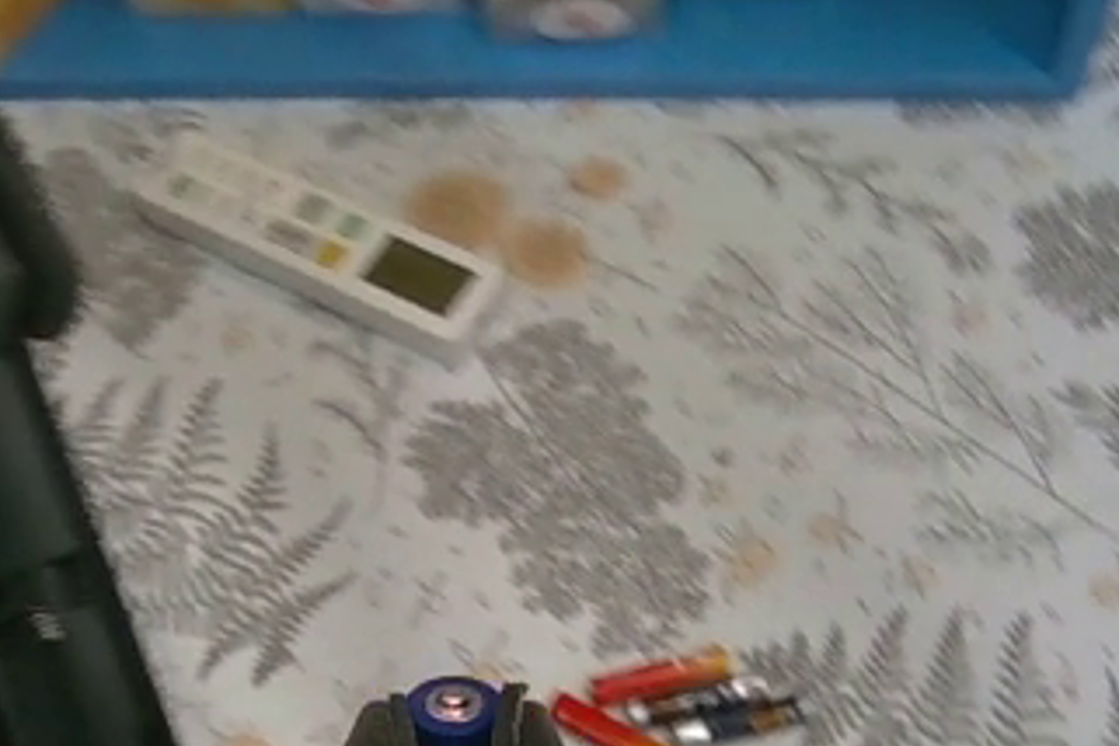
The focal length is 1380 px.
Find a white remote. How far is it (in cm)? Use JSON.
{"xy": [308, 235], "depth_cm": 49.5}
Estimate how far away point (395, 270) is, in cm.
48.4
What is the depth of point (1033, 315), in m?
0.467
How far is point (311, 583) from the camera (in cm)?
45.7
